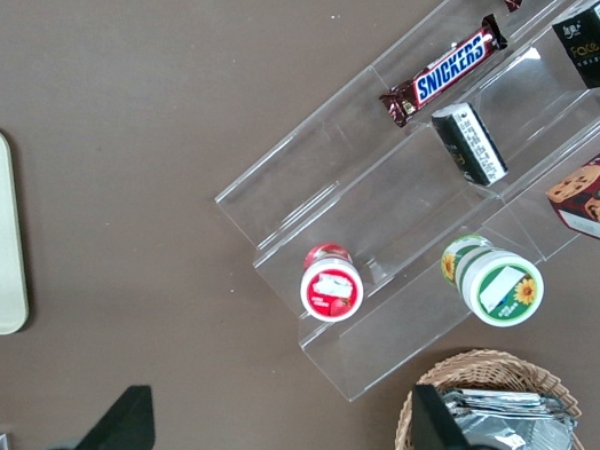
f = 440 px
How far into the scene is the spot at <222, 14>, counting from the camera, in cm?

roughly 50.3 cm

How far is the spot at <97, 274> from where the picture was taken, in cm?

roughly 56.4 cm

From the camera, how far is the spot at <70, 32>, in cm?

roughly 51.0 cm

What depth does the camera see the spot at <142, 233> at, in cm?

roughly 55.2 cm

